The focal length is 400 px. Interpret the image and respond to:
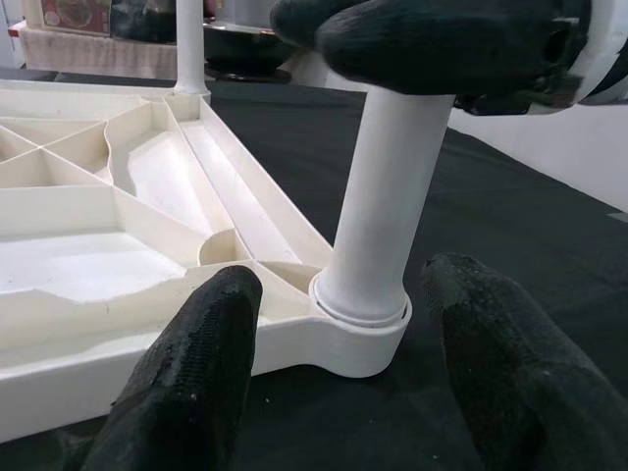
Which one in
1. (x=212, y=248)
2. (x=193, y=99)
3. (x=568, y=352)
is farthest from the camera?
(x=193, y=99)

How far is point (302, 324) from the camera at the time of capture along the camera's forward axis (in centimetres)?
19.5

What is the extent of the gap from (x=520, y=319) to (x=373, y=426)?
0.460 feet

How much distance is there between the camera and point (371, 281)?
19.5 centimetres

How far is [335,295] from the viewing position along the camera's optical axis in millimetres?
202

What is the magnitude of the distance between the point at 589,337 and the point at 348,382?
191 mm

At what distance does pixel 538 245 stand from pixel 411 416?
0.276 metres

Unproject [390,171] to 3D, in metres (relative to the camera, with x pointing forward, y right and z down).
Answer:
(0.169, 0.029, -0.026)

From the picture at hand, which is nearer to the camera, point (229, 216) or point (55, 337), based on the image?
point (55, 337)

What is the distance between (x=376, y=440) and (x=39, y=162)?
0.319 meters

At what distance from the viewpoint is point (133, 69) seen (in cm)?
123.8

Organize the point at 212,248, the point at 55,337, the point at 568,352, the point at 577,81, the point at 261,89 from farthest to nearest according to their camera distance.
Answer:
the point at 261,89 > the point at 212,248 > the point at 55,337 > the point at 577,81 > the point at 568,352

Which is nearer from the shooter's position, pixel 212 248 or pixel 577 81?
pixel 577 81

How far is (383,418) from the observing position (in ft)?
0.622

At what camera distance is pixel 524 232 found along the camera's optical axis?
1.374 feet

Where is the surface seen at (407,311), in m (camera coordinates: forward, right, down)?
(0.212, 0.046, 0.042)

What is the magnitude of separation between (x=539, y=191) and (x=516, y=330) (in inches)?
22.20

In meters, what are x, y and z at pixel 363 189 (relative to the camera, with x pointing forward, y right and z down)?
(0.178, 0.019, -0.019)

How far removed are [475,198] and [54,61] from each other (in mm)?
1246

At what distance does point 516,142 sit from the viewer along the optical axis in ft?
2.324

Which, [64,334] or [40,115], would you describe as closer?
[64,334]

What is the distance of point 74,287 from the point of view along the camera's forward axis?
22.9 cm

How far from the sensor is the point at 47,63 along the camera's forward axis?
113.3 centimetres
